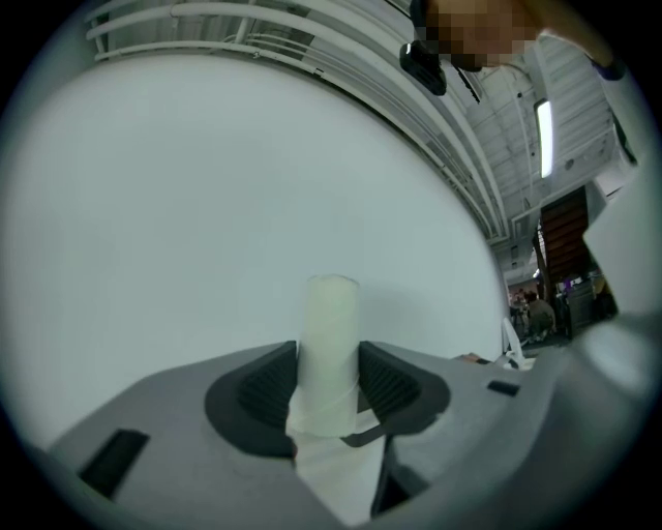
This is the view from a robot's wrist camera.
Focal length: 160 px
Prompt: Camera distance of the point at <220, 174>? No need to be exact. Say it as you would aloud.
Response: Two hundred twenty-eight millimetres.

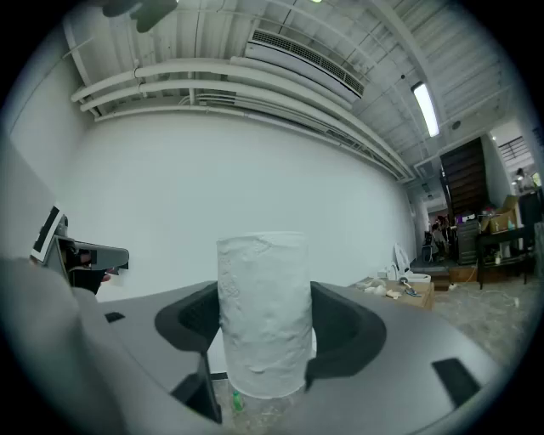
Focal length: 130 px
Prompt: Camera distance of the point at <377, 288>? No need to be exact. Say it as you would aloud.
Response: Eight hundred seventy-eight millimetres.

